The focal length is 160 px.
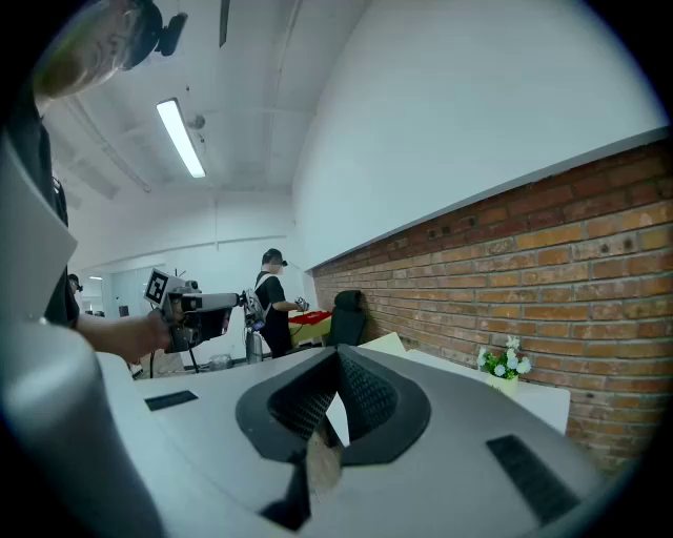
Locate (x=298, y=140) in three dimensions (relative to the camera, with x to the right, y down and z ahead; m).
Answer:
(-0.559, -1.802, 1.893)

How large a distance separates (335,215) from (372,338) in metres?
1.076

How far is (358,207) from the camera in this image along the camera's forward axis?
98.8cm

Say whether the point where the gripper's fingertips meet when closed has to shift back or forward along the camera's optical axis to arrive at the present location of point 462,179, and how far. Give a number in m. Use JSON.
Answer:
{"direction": "forward", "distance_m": 0.295}

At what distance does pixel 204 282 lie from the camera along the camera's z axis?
2.243 metres

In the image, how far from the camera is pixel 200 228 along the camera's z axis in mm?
2303

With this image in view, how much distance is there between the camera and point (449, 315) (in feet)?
2.097

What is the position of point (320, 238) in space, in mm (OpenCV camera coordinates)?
(-188, -315, 1722)

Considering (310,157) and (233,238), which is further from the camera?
(233,238)

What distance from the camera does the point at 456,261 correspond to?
0.593 m

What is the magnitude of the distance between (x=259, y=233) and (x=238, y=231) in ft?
1.262

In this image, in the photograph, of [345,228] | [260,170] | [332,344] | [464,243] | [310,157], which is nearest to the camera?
[464,243]

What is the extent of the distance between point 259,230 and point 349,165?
2254 millimetres

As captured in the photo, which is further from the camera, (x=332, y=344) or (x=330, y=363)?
(x=332, y=344)

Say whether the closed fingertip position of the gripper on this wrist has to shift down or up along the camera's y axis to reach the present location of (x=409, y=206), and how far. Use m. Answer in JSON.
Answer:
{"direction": "up", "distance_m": 0.311}

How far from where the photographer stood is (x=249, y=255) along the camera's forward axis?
2.577 meters

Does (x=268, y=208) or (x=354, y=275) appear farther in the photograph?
(x=268, y=208)

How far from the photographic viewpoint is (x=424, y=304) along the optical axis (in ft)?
2.537

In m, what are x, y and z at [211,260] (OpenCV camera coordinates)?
(-2.157, -0.114, 2.336)

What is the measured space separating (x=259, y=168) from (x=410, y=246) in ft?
8.966

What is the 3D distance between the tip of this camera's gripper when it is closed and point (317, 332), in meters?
1.793

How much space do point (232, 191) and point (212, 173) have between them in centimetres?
55.1

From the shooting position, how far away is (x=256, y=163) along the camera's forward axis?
2.145 meters

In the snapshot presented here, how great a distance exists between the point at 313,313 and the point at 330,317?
16.27 inches

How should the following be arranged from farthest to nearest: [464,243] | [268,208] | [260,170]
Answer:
[268,208] > [260,170] > [464,243]

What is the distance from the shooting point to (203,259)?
2281mm

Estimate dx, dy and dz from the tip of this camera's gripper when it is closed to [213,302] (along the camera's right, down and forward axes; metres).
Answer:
(-0.224, 0.013, 0.146)
